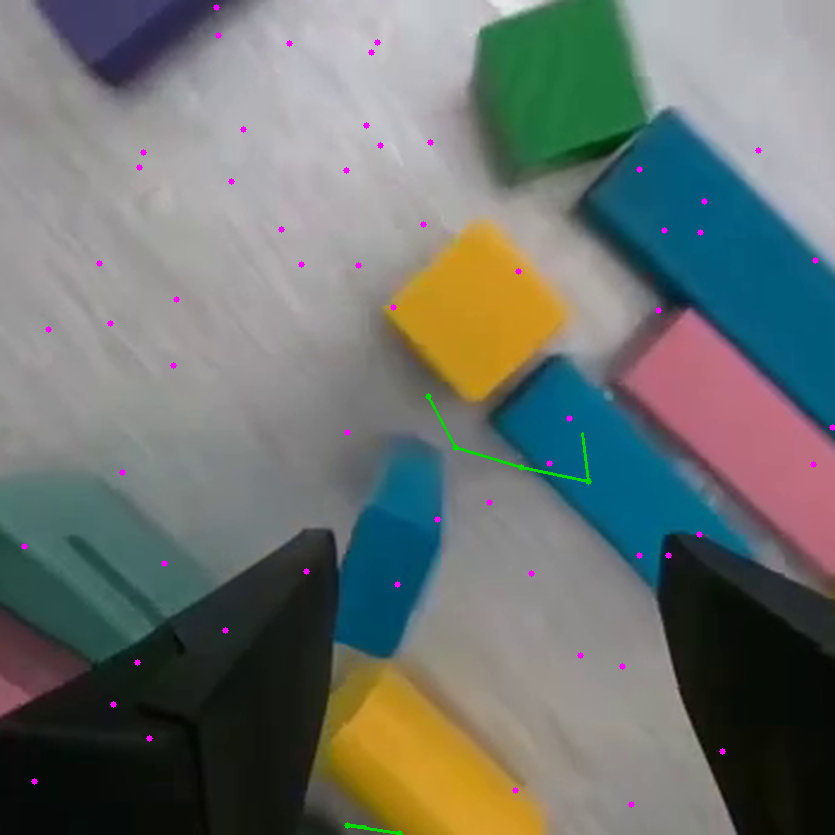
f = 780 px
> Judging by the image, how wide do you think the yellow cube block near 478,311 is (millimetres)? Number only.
31
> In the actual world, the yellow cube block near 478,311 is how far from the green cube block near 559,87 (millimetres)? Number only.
50
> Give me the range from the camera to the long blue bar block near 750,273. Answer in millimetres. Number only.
184
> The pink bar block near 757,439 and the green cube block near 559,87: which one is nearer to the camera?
green cube block
